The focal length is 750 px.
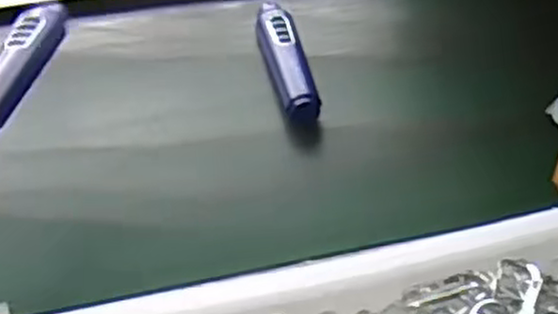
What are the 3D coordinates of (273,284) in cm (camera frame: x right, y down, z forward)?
(-0.3, 7.7, 45.2)

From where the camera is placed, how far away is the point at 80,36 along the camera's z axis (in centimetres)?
71.0

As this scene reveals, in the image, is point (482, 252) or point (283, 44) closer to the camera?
point (482, 252)

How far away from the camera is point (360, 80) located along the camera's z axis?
0.746m

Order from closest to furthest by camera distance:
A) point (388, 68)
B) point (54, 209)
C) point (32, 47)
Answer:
point (32, 47)
point (54, 209)
point (388, 68)

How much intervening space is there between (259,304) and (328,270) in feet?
0.181

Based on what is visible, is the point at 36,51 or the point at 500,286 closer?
the point at 500,286

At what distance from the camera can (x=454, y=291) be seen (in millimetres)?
423

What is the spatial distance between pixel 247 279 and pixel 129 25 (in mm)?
358

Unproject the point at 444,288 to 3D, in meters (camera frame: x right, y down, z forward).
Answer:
(0.095, 0.076, 0.428)

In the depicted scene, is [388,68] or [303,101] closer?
[303,101]

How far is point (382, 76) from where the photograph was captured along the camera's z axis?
0.754 metres

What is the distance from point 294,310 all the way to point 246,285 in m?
0.045

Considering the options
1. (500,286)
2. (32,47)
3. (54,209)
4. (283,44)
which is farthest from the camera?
(283,44)

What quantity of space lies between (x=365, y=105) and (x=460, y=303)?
1.193 ft

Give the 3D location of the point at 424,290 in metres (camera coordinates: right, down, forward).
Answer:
(0.085, 0.078, 0.434)

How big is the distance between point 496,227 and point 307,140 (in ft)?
0.725

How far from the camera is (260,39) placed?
0.711 meters

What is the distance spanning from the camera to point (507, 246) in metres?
0.435

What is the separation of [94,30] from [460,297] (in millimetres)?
457

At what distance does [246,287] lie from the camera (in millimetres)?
452

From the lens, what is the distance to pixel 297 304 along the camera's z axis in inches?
16.61

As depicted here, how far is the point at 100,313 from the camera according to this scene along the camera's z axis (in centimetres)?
43.5
